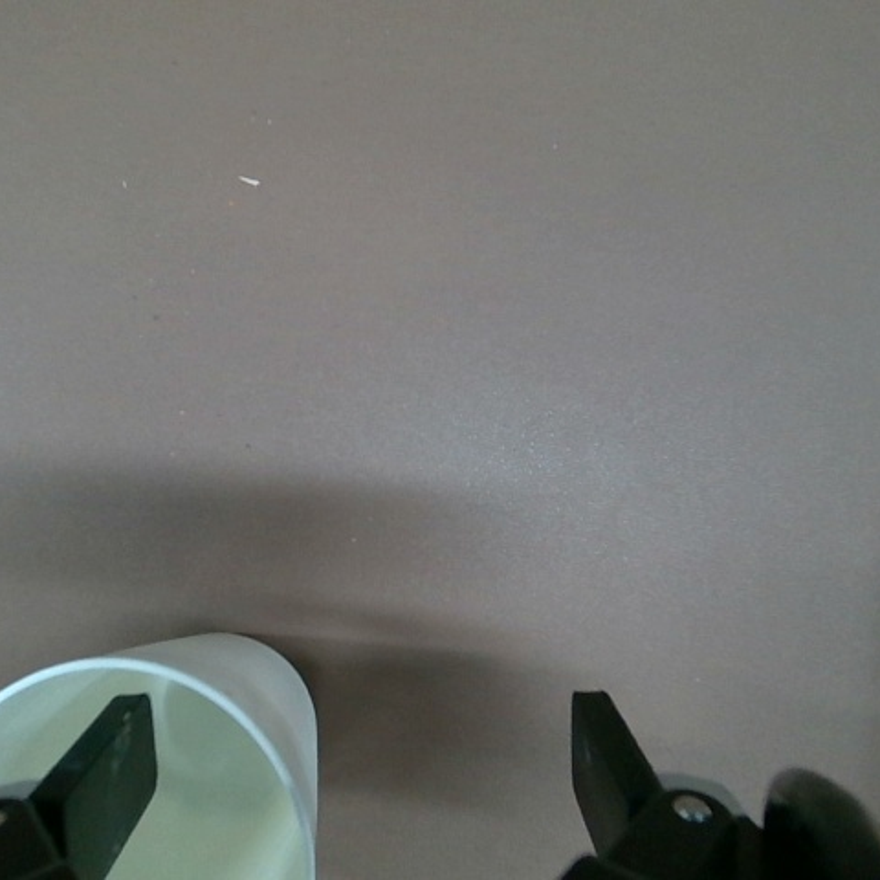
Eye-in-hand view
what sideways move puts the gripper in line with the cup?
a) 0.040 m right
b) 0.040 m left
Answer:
b
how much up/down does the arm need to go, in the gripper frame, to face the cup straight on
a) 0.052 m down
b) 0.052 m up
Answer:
a
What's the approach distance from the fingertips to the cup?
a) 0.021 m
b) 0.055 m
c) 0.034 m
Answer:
c
